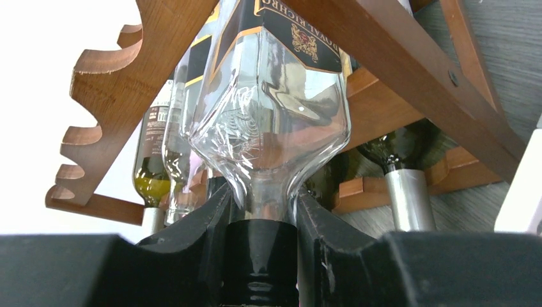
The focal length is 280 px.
Which of the two, the surface at (115,213) or the surface at (270,103), is further from the camera? The surface at (115,213)
Compute the depth of the surface at (192,293) in camera coordinates. 67 mm
So how far away from us is the surface at (358,80) in this picture? 129 mm
Distance of the surface at (68,73) from the lens? 480 mm
